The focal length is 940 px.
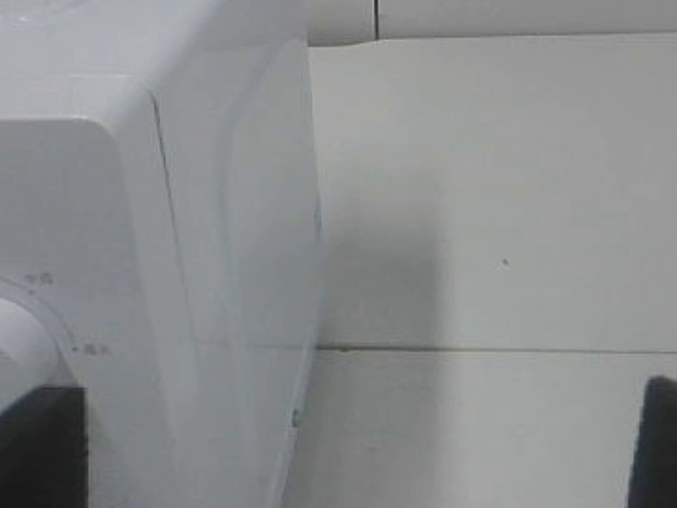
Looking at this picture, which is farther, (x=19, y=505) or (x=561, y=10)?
(x=561, y=10)

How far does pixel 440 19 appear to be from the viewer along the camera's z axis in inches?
39.11

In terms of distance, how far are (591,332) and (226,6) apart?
12.68 inches

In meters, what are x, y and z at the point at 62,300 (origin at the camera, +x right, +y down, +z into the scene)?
(-0.074, 0.012, 0.257)

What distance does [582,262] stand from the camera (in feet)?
2.061

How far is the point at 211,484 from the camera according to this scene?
32.5cm

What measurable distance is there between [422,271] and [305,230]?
0.434ft

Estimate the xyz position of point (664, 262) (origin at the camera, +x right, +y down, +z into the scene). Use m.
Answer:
(0.217, 0.005, 0.623)

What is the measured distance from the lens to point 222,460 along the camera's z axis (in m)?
0.339

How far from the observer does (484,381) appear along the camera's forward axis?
0.529 m

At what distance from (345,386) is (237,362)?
176mm

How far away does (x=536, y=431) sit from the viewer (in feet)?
1.613

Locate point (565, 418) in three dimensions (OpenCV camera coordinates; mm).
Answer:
(120, 87, 500)

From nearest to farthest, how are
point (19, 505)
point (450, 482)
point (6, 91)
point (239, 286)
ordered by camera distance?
point (19, 505), point (6, 91), point (239, 286), point (450, 482)

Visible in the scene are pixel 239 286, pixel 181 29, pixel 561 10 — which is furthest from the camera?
pixel 561 10

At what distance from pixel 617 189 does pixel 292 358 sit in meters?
0.350

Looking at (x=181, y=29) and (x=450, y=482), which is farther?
(x=450, y=482)

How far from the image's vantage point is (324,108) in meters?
0.892

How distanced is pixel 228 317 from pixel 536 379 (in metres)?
0.241

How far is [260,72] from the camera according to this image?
1.312 ft

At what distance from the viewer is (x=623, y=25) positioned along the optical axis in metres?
0.977

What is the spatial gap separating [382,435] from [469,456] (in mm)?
47
